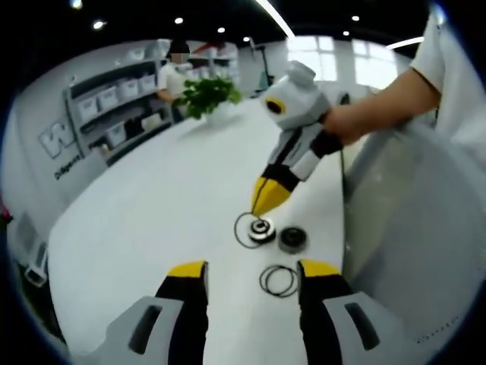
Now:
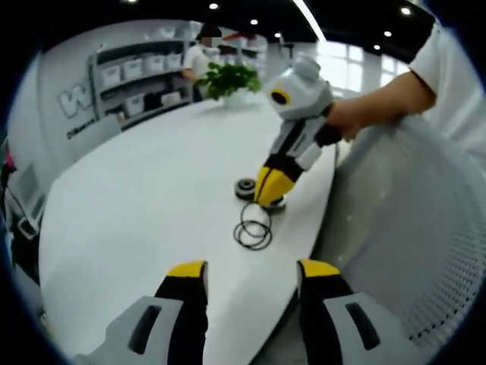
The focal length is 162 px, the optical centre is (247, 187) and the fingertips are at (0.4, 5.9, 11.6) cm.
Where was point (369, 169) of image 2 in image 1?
[379, 178]
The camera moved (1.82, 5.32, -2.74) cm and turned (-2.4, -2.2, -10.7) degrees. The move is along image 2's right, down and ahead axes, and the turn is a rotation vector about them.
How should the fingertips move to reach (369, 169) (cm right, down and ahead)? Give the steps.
In image 1: (379, 178)
Lens distortion: too large to triangulate
Estimated depth: about 23.5 cm
Right of the camera: about 22.3 cm
Down from the camera: about -3.2 cm
Offset = (right, down, depth) - fingertips = (22.3, -3.2, 23.5) - (0.4, 5.9, 11.6) = (21.9, -9.1, 11.9) cm
Would the fingertips close on that exact spot? no
